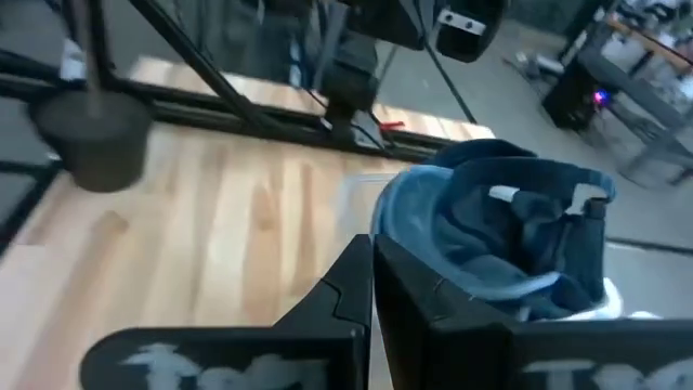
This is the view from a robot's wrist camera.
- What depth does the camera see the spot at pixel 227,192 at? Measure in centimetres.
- 48.8 centimetres.
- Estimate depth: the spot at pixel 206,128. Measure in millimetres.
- I'd say 565 millimetres.
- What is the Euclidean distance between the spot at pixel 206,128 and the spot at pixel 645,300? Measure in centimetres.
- Looks like 231.1 centimetres.
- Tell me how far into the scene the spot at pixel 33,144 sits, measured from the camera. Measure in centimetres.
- 45.0 centimetres from the camera.
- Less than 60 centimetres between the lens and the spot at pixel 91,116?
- yes
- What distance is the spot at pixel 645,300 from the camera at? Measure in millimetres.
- It's 1836 millimetres away.
